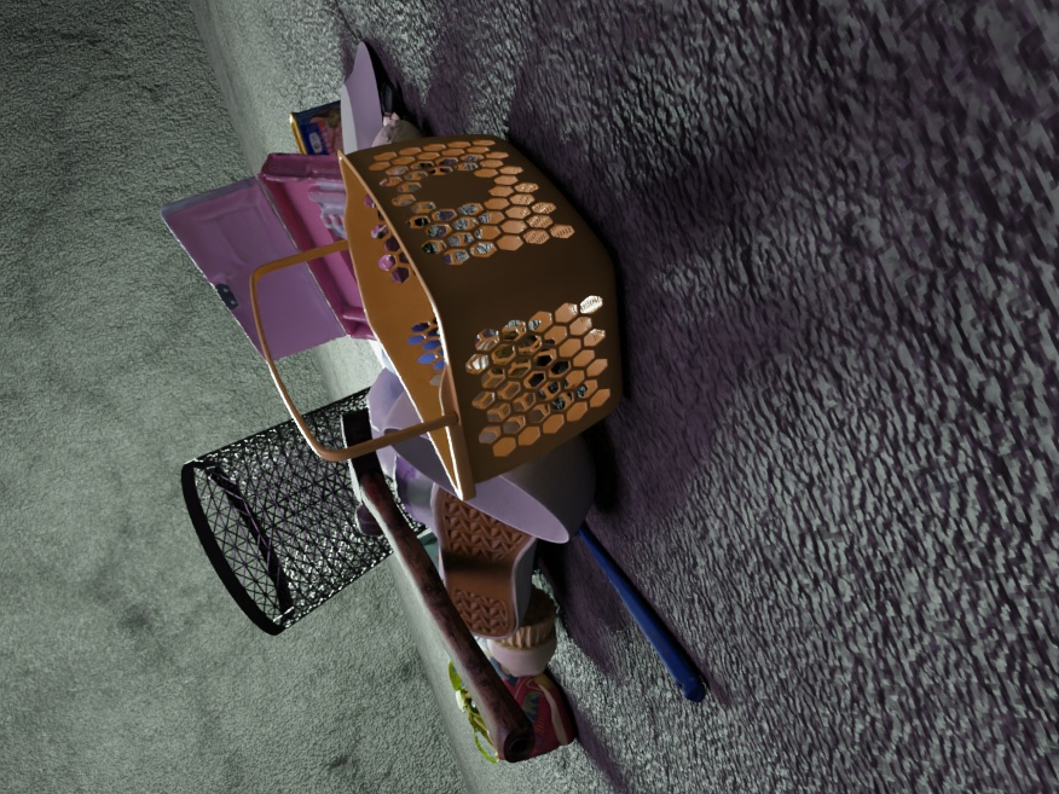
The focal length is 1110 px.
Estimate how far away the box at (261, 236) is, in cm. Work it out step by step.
Opposite edges: (268, 155), (307, 350)
Physical size across the view: about 17.0 cm
Size in pixels = sqrt((307 - 268)^2 + (350 - 155)^2) = 199 px
Depth = focal length * physical size / size in pixels = 1110 * 17.0 / 199 = 94.8 cm
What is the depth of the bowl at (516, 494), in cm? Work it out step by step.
Opposite edges: (371, 421), (594, 497)
Physical size across the view: about 14.3 cm
Size in pixels = sqrt((594 - 371)^2 + (497 - 421)^2) = 236 px
Depth = focal length * physical size / size in pixels = 1110 * 14.3 / 236 = 67.3 cm
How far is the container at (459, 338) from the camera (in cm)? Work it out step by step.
Opposite edges: (255, 320), (619, 320)
Physical size across the view: about 19.2 cm
Size in pixels = 619 - 255 = 364 px
Depth = focal length * physical size / size in pixels = 1110 * 19.2 / 364 = 58.5 cm
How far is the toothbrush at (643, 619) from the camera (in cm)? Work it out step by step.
Opposite edges: (584, 524), (702, 700)
Physical size across the view: about 13.0 cm
Size in pixels = sqrt((702 - 584)^2 + (700 - 524)^2) = 212 px
Depth = focal length * physical size / size in pixels = 1110 * 13.0 / 212 = 68.1 cm
